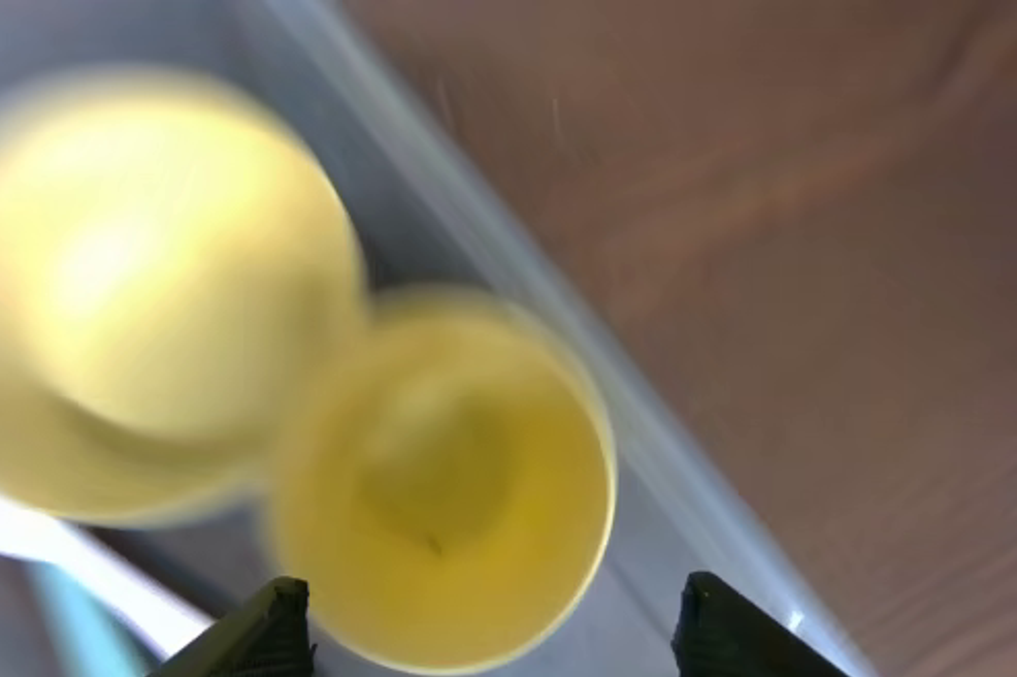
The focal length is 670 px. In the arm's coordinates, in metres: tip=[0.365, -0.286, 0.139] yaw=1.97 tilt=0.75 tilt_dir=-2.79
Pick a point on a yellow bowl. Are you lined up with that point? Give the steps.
Yellow bowl: at (444, 496)
Spot straight below the gripper: (459, 594)
Gap right in the image ≈ -0.004 m
Gap up in the image ≈ 0.030 m
Image right, in the arm's axes = (cos(yaw), sin(yaw)) = (cos(1.97), sin(1.97)) = (-0.389, 0.921)
Image up, in the arm's axes = (-sin(yaw), cos(yaw)) = (-0.921, -0.389)
Move = gap right * image right + gap up * image up = -0.004 * (-0.389, 0.921) + 0.030 * (-0.921, -0.389) = (-0.026, -0.015) m
Target = tip + move = (0.365, -0.286) + (-0.026, -0.015) = (0.339, -0.301) m
Length of the move = sqrt((-0.026)^2 + (-0.015)^2) = 0.030 m
Lined up (within 0.02 m)? 0.030 >= 0.02, so no
